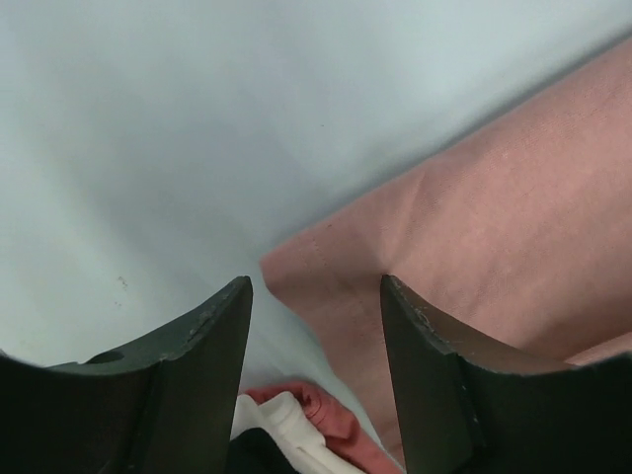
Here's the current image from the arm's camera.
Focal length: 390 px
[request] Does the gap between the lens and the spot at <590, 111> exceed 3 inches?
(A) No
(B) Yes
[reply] B
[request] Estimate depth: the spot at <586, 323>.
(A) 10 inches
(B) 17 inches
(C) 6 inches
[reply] C
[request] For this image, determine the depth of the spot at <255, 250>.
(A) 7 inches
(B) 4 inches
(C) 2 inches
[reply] A
